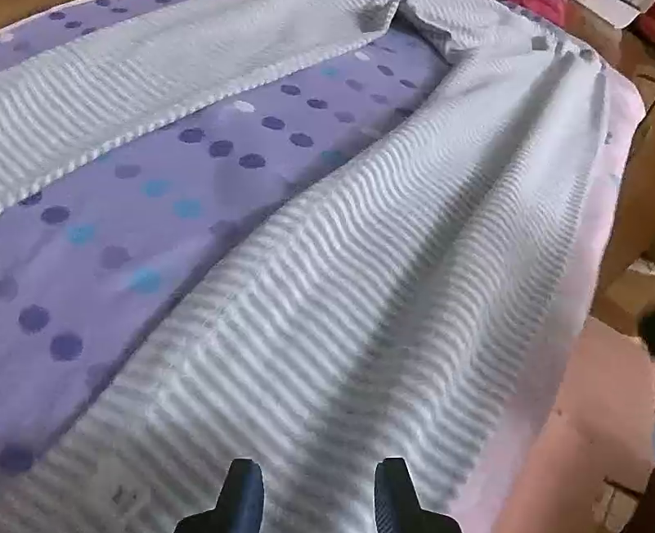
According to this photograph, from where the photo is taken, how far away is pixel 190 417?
0.152 m

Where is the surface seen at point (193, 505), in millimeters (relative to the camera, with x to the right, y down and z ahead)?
(-41, 71, 135)

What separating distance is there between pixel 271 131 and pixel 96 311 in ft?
0.447

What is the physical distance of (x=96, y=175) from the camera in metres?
0.210

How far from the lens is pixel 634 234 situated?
1153 mm

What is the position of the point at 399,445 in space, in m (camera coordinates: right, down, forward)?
(0.025, 0.062, 0.165)

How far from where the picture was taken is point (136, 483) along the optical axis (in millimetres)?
134

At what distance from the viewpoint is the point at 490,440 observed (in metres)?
0.177

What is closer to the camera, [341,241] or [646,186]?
[341,241]

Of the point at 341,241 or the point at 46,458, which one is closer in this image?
the point at 46,458

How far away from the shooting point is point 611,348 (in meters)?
1.371

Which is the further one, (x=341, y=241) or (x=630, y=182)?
(x=630, y=182)

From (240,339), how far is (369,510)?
0.073m

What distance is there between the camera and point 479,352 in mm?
202

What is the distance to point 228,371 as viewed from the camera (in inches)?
6.49

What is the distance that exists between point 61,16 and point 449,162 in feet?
0.922

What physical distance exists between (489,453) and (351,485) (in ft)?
0.190

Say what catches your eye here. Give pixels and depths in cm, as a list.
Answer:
- striped garment (321,252): 20.6 cm
